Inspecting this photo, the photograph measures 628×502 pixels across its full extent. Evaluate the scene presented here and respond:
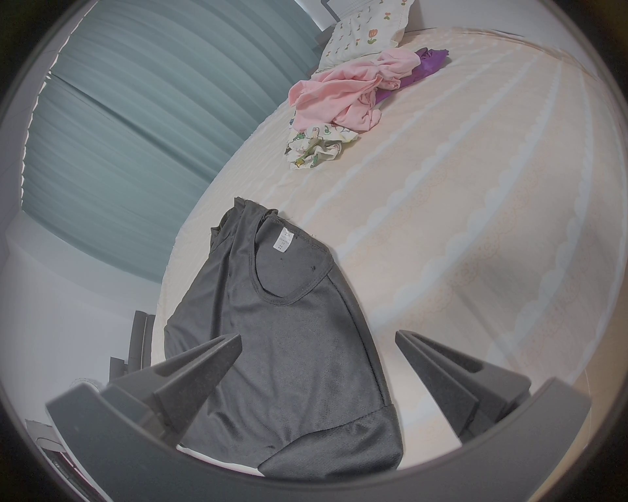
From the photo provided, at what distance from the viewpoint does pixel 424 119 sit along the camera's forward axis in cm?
17.2

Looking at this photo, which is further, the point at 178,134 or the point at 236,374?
the point at 178,134

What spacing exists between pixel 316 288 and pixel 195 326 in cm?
32.8

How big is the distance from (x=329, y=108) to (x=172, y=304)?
803 mm

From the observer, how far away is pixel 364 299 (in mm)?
143

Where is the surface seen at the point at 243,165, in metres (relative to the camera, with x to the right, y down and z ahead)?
(-0.293, -0.356, 0.629)

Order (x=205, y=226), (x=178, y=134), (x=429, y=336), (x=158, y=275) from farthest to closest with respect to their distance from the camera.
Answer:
(x=158, y=275) → (x=178, y=134) → (x=205, y=226) → (x=429, y=336)

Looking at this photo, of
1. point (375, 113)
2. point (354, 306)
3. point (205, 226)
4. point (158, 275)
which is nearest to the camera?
point (354, 306)

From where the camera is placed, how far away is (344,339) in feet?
0.44

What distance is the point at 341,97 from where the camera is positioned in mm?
208

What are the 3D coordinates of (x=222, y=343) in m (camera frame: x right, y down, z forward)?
(-0.046, 0.046, 0.072)

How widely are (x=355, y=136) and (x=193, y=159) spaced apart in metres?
1.55

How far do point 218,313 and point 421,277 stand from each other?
305 millimetres

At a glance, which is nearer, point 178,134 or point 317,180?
point 317,180

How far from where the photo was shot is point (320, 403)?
0.12 metres

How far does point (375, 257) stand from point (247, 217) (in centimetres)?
26.4

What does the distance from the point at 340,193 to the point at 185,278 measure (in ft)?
2.01

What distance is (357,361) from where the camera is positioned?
0.12m

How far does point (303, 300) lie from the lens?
0.18 m

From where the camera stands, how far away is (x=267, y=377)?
15.9cm

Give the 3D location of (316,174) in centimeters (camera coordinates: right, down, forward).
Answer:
(0.4, -12.5, 26.1)

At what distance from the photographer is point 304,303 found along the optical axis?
17.4 cm

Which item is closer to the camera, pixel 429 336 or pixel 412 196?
pixel 429 336
